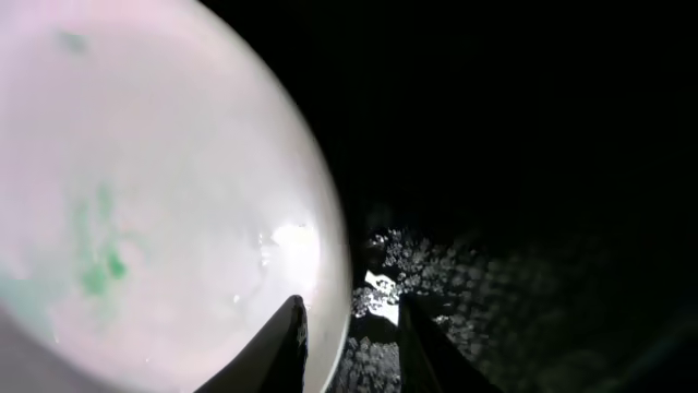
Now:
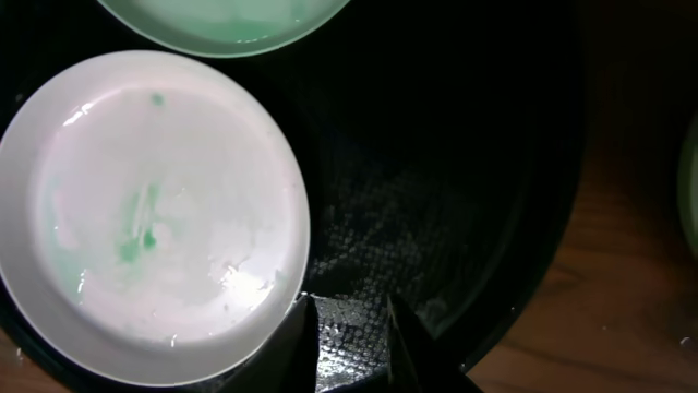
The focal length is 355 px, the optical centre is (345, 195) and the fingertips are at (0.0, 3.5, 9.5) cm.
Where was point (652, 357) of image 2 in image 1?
out of view
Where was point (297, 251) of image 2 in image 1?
[331, 278]
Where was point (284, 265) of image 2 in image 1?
[313, 298]
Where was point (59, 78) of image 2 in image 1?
out of view
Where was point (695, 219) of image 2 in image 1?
out of view
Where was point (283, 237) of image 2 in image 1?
[308, 259]
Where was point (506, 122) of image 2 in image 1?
out of view
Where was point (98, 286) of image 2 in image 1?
[70, 325]
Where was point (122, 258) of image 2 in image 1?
[88, 289]
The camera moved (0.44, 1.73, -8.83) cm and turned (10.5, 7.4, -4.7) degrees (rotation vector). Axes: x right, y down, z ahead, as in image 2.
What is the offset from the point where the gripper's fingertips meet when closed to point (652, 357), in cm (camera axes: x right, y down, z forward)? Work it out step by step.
In image 1: out of view, so can't triangulate
Depth by eye ≈ 19.5 cm
Right of the camera ≈ 17.1 cm
Down from the camera ≈ 9.0 cm
From the fingertips = (right, down, depth) − fingertips = (17.1, 9.0, 19.5) − (0.0, 3.5, 9.5) = (17.1, 5.5, 10.0) cm
If I closed now, would that point be between the fingertips? no
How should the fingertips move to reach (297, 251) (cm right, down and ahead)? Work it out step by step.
In image 1: (331, 278)
Lens distortion: small
Without the rotation = (331, 278) rotated by (-10.5, -7.4, 4.7) degrees = (272, 349)
Shift in y = 349 − 251 = 98 px
Pixels from centre = 349 − 195 = 154 px
Depth = (focal length × move down − pixels from centre × move ahead) ÷ shift = (355 × 1.73 − 154 × (-8.83)) ÷ 98 = (614.15 − (-1359.82)) ÷ 98 = 1973.97 ÷ 98 = 20.1 cm
Right of the camera = (x − centre x) × depth ÷ focal length = (297 − 345) × 20.1 ÷ 355 = -2.7 cm
Down from the camera = (y − centre y) × depth ÷ focal length = (251 − 195) × 20.1 ÷ 355 = 3.2 cm
From the fingertips = (right, down, depth) − fingertips = (-2.7, 3.2, 20.1) − (0.0, 3.5, 9.5) = (-2.7, -0.3, 10.6) cm
If I closed now, would that point be between the fingertips? no
